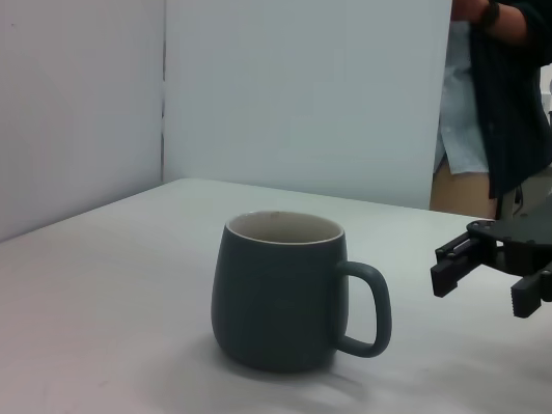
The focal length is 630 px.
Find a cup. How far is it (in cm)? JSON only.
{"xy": [280, 288], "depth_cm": 39.5}
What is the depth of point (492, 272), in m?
0.627
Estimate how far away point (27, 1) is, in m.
0.657
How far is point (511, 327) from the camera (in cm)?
50.3
